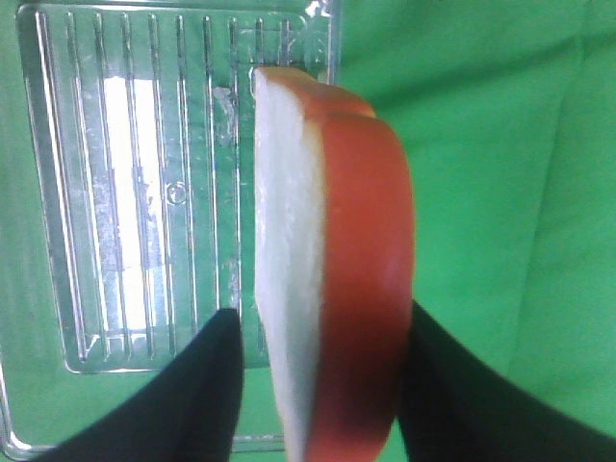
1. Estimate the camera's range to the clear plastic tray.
214 mm.
